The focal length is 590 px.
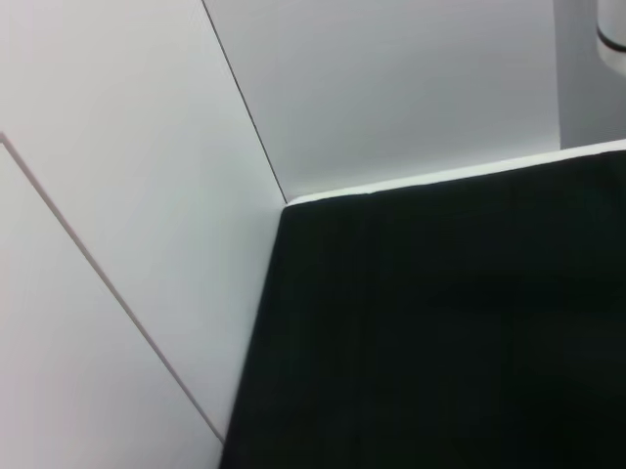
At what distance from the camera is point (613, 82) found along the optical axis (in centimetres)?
77.4

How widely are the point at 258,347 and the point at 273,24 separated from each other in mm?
395

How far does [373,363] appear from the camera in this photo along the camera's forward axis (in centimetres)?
63.9

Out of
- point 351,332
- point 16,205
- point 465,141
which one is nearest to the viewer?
point 16,205

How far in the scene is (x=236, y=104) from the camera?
787 millimetres

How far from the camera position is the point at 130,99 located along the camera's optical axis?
1.789 ft

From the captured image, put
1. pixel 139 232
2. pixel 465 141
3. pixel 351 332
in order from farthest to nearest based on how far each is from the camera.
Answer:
pixel 465 141 → pixel 351 332 → pixel 139 232

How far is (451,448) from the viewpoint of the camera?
544 mm

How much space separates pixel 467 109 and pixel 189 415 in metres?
0.52

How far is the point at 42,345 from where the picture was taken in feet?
1.31

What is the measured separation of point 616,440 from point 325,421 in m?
0.26

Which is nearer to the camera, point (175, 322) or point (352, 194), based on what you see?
point (175, 322)

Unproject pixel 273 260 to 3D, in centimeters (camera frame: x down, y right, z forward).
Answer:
(3.2, -4.6, 81.8)

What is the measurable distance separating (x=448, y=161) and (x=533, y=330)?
31.4 cm

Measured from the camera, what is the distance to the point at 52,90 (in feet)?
1.45

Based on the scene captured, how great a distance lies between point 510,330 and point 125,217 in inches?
15.62

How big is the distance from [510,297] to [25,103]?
1.649 ft

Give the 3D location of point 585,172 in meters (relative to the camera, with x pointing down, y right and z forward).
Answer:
(-0.083, 0.355, 0.767)

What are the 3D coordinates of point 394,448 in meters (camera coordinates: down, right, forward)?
(0.198, 0.082, 0.560)

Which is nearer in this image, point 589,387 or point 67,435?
point 67,435

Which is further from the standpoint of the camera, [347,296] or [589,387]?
[347,296]

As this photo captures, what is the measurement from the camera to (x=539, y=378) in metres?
0.57

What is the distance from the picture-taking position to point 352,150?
0.85 metres
